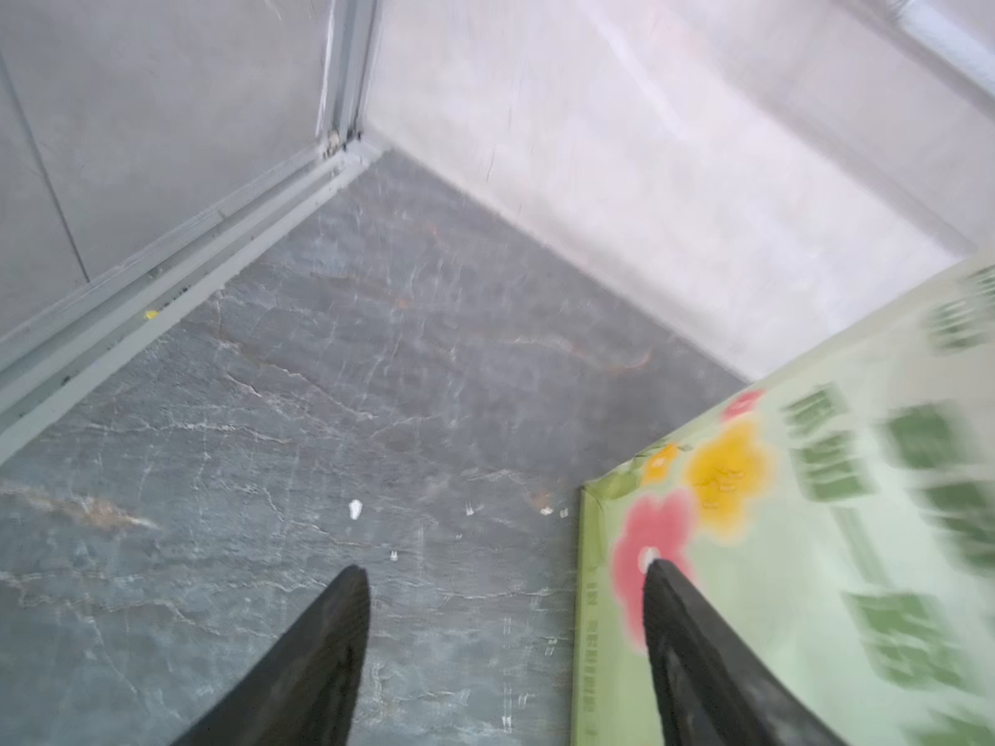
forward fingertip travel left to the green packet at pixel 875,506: 3.2 centimetres.
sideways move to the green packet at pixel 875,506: Right 11.4 centimetres.
